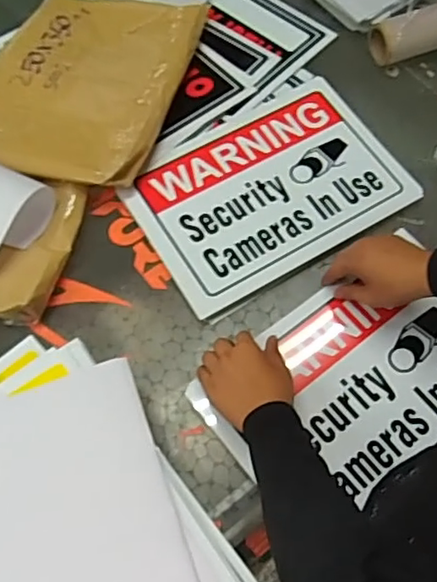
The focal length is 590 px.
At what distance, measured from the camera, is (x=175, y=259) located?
0.79 m

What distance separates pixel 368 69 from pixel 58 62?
479mm

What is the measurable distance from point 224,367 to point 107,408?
14.0cm

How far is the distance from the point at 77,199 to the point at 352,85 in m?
0.46

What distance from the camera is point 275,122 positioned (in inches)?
34.50

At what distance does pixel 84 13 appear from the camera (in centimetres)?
100.3

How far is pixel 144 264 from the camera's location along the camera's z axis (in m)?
0.80

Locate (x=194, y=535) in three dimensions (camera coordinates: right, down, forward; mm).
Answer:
(-22, 248, 590)

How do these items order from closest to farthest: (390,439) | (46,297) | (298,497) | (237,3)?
(298,497), (390,439), (46,297), (237,3)

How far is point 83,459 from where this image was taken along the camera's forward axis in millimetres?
659

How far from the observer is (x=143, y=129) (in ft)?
2.69

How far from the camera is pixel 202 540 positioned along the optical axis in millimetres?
589

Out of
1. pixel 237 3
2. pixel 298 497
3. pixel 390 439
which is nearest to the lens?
pixel 298 497

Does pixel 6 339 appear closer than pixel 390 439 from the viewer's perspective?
No

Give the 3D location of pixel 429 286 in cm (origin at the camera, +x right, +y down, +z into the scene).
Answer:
(22.9, -0.4, 60.9)

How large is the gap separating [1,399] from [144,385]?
15.7 cm

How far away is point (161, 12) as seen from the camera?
3.203 ft

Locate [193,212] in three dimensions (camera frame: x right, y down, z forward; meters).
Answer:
(-0.030, -0.106, 0.816)

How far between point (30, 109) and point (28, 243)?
21.6cm

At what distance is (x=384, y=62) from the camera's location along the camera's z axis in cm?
92.4

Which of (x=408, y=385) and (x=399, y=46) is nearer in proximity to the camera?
(x=408, y=385)

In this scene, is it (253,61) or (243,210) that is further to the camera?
(253,61)

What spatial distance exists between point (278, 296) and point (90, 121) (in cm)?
36.9
